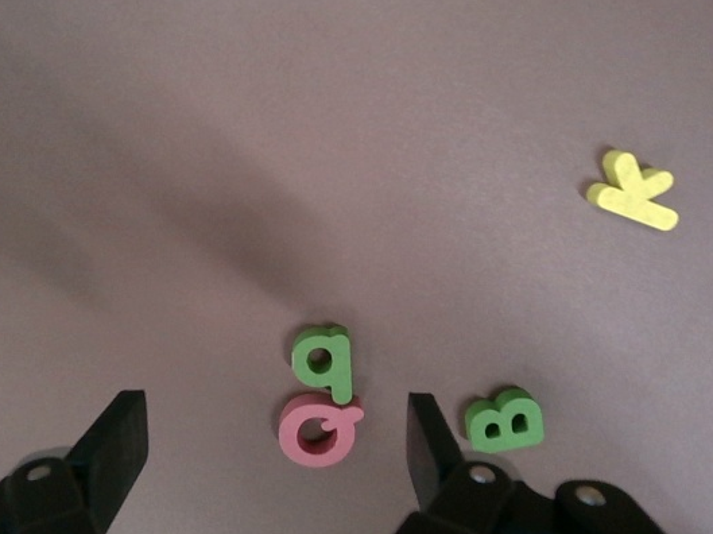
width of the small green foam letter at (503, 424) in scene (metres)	0.032
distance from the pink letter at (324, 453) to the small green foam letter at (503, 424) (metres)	0.077
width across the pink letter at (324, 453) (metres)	0.032
